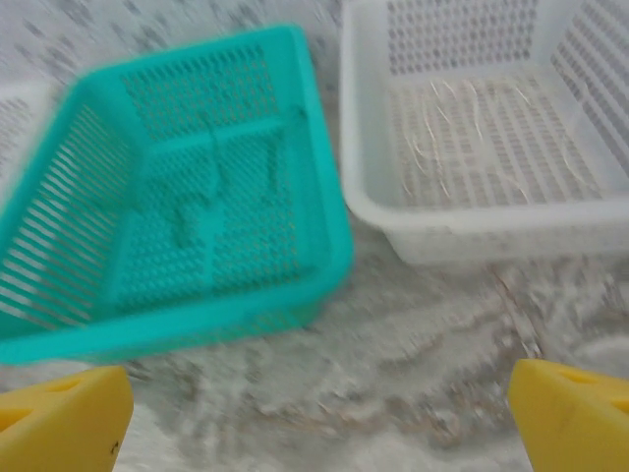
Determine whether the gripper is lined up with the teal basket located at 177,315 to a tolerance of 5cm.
nope
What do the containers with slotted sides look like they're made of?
Plastic
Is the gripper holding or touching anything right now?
No, its fingers are apart with nothing between them.
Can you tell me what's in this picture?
A teal plastic basket and a white one sit on a grey, marble-patterned surface, with two yellow gripper fingers at the bottom corners and part of another white object at the left edge.
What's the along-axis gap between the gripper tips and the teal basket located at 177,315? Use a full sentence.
The approach depth from the fingertips to the teal basket located at 177,315 is about 10.2cm.
